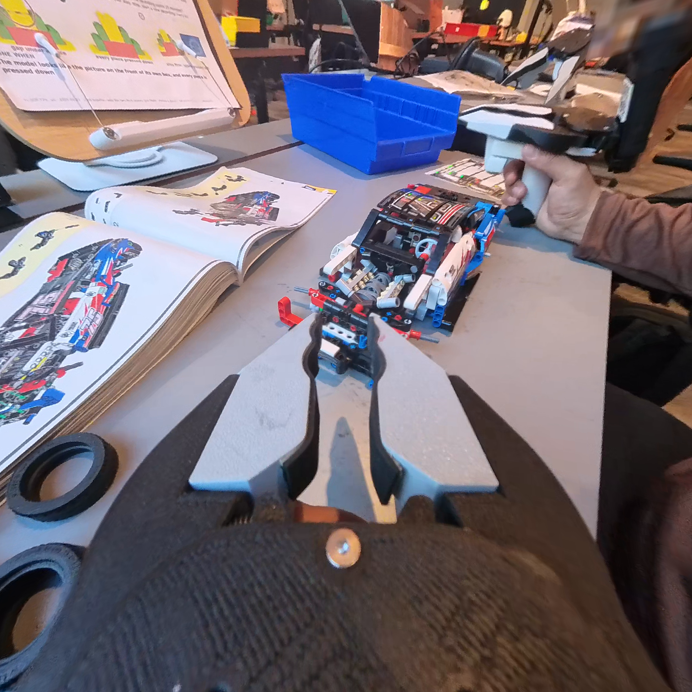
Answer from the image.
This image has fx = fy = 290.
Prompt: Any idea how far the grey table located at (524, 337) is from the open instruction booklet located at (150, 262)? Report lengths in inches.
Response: 13.1 in.

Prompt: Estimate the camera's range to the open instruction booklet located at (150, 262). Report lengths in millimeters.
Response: 245 mm.

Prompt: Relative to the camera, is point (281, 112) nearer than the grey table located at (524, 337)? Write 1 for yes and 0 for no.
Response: 0

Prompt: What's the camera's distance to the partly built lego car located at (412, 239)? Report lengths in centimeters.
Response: 26.5 cm.

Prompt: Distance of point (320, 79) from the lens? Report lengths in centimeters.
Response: 61.3 cm.

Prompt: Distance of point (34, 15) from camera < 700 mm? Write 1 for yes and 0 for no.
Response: 1

